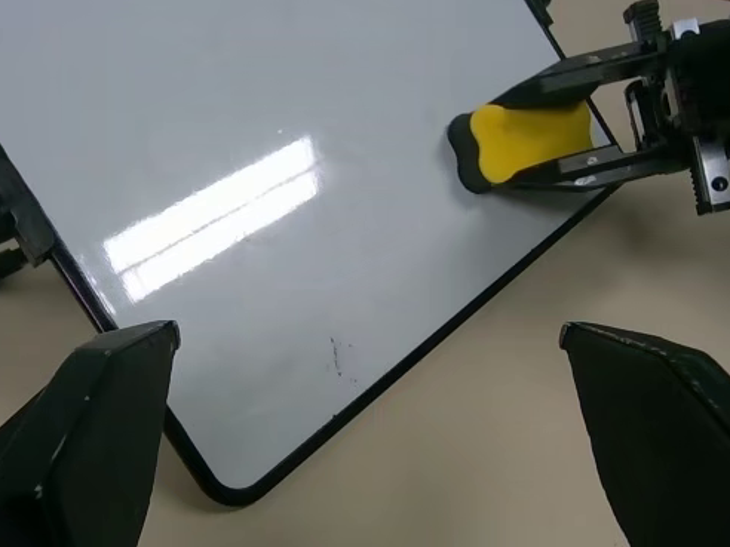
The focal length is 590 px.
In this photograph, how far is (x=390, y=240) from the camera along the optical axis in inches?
8.94

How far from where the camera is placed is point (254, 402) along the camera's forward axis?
7.14 inches

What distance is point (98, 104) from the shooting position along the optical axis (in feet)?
0.602

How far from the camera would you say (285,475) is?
182 mm

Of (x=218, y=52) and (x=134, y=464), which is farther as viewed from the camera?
(x=218, y=52)

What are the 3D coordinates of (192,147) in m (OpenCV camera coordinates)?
(-0.058, -0.042, 0.196)

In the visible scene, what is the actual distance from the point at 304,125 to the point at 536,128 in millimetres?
103

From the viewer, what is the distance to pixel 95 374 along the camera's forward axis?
0.230ft

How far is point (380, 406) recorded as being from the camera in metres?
0.210

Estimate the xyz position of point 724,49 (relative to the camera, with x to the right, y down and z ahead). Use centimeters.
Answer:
(13.4, -8.4, 22.9)

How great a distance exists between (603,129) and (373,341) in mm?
194

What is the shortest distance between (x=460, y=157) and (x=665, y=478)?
0.196 meters

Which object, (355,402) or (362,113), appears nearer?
(355,402)

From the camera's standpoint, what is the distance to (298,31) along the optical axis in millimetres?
234

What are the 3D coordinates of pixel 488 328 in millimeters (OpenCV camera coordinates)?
(50, 23, 243)

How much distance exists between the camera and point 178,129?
0.195m

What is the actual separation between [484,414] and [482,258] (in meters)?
0.068

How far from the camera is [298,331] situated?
0.644 ft

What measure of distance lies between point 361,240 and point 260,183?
1.69 inches

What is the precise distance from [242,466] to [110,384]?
11.3 cm

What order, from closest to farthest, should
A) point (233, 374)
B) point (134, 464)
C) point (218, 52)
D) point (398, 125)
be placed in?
point (134, 464) < point (233, 374) < point (218, 52) < point (398, 125)

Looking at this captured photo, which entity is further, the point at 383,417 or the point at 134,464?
the point at 383,417

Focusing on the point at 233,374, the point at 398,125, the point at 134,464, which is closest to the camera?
the point at 134,464
